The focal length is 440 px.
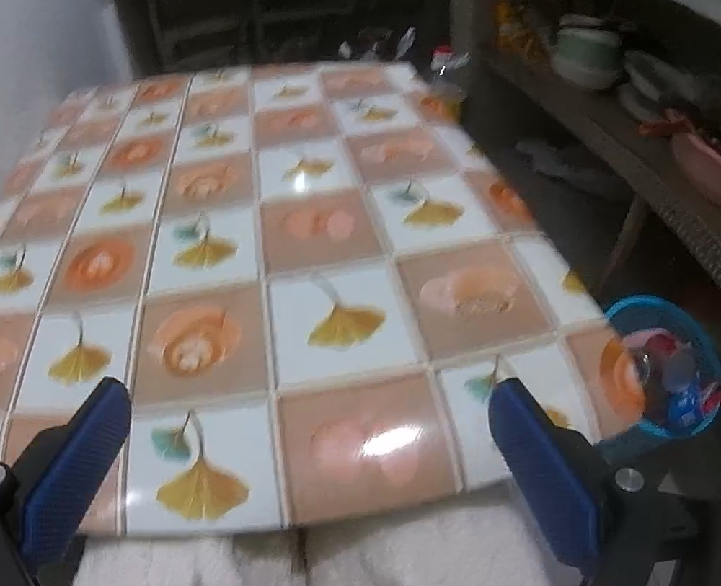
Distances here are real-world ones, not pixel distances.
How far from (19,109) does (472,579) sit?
0.823m

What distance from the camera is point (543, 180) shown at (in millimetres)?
1187

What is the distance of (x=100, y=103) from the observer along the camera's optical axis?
59.0cm

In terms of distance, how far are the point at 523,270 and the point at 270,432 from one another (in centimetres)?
21.7

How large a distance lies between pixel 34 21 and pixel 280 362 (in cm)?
82.1

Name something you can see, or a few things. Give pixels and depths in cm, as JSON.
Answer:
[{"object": "worktop", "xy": [233, 240], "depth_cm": 35.7}, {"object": "basket", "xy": [665, 377], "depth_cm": 50.2}]

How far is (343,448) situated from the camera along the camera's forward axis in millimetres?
239

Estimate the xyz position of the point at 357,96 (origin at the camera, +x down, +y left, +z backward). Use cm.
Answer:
(-25.3, -0.1, -53.8)

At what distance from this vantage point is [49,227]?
0.373 meters

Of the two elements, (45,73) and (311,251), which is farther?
(45,73)

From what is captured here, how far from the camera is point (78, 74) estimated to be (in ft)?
2.503

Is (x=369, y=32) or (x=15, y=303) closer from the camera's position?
(x=15, y=303)

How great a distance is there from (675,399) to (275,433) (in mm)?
555

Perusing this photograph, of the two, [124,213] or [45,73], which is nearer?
[124,213]

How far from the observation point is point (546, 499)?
8.1 cm

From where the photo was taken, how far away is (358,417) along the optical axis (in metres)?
0.251

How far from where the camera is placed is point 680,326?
604 millimetres

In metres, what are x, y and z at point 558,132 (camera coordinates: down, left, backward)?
(-0.495, -0.647, -1.256)
